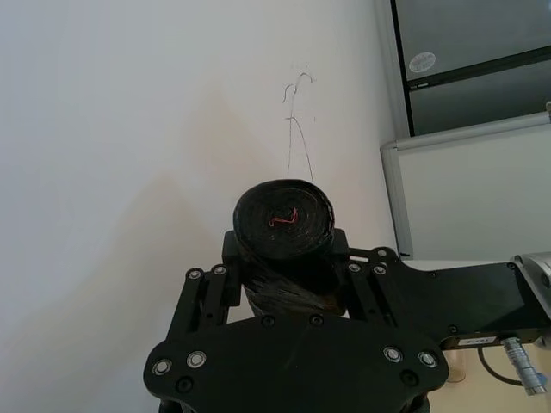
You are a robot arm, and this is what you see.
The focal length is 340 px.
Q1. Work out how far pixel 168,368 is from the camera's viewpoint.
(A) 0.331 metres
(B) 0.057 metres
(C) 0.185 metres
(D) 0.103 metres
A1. D

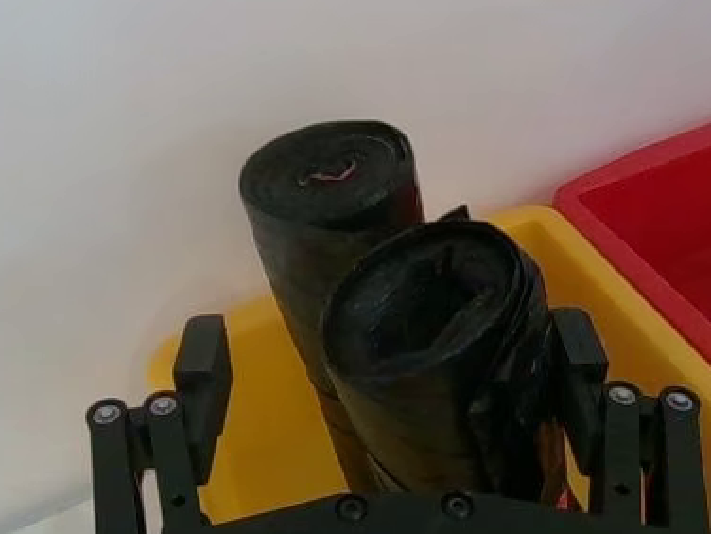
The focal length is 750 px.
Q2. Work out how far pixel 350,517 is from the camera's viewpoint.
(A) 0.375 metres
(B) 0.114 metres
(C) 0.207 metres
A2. B

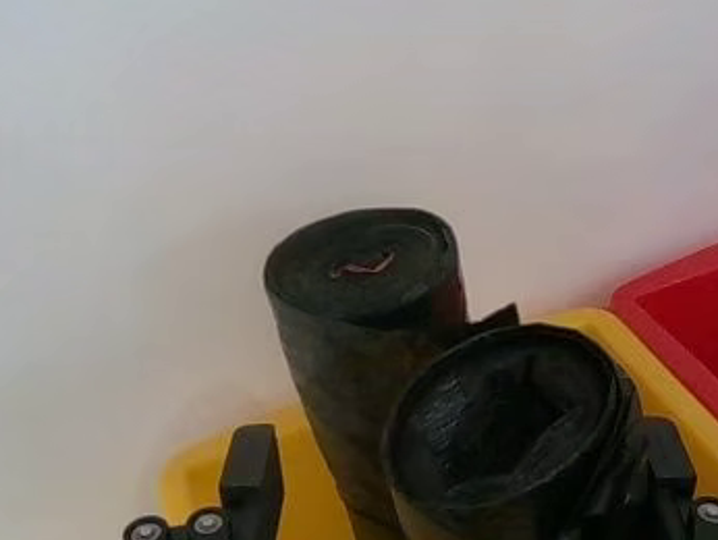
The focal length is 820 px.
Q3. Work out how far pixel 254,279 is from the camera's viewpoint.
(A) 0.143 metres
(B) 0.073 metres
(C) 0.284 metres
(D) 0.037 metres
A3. C

